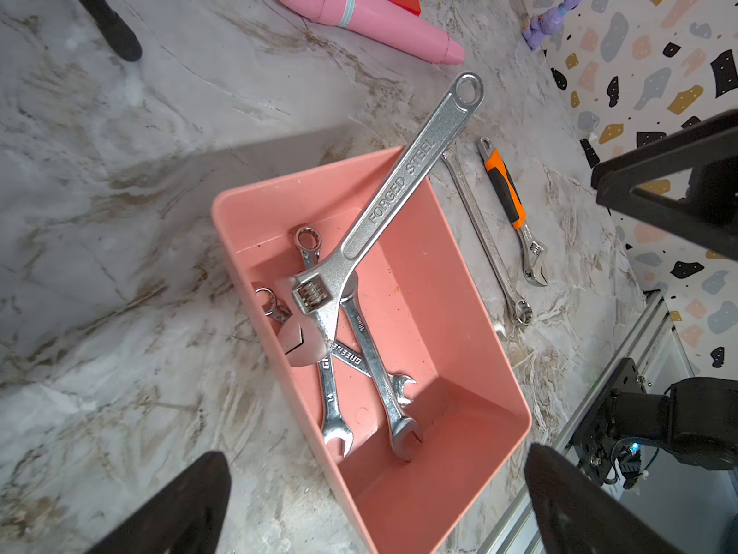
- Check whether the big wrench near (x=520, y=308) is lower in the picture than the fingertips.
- no
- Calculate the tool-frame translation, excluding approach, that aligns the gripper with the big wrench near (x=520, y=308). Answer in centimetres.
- 18.1 centimetres right / 11.6 centimetres down
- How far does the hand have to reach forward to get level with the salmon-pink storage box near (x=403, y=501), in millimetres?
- around 78 millimetres
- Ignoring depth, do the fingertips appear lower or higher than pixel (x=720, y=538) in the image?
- higher
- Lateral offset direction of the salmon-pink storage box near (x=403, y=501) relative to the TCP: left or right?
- right
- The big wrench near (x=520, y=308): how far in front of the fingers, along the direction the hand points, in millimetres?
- around 280 millimetres
